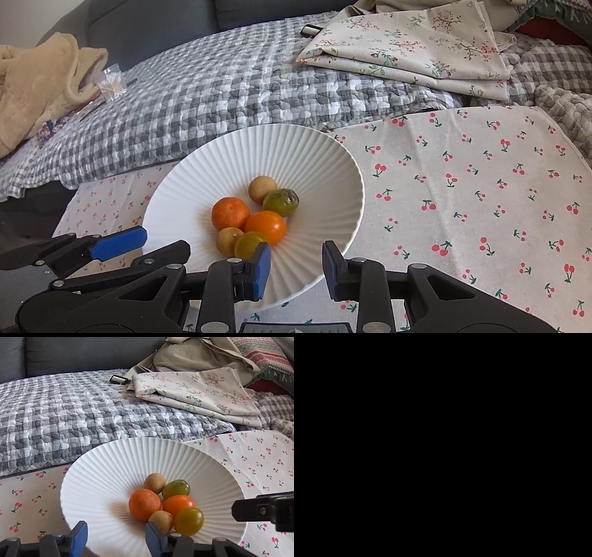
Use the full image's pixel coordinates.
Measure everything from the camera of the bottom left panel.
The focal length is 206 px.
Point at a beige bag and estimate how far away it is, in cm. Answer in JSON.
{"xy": [199, 347], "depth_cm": 56.8}
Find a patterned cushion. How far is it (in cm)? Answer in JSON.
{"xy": [262, 353], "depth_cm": 44.2}
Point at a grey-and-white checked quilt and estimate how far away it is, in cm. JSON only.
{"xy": [36, 425], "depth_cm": 33.1}
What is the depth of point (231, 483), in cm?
23.6
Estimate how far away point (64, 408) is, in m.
0.36
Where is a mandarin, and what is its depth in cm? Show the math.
Position in the image: (145, 505)
Edge pixels: (130, 514), (155, 493)
Size in the image = √((155 − 130)² + (514 − 493)²) = 33 px
Actual size ≈ 3.6 cm
Depth = focal length × actual size / size in the image = 206 × 3.6 / 33 = 22.5 cm
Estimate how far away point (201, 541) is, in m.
0.19
